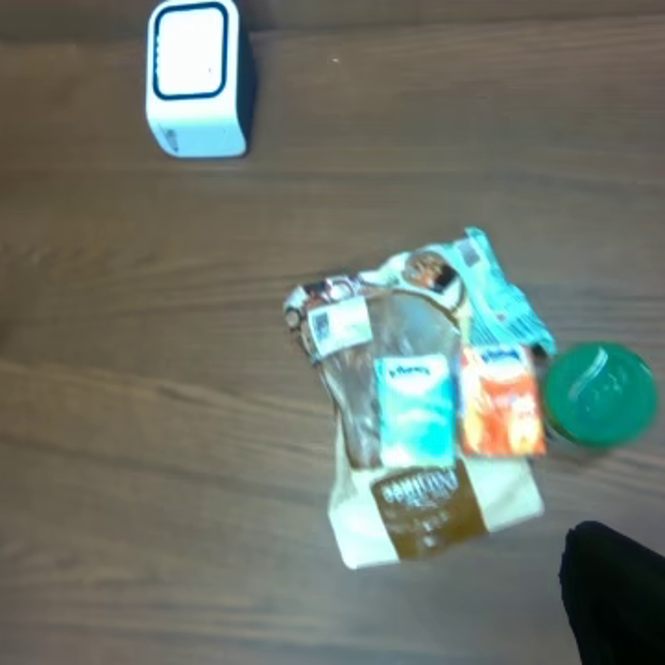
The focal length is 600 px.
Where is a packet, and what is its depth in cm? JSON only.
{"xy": [423, 497], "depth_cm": 42.7}
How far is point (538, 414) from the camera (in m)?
0.397
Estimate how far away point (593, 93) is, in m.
0.508
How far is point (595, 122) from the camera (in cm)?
50.1
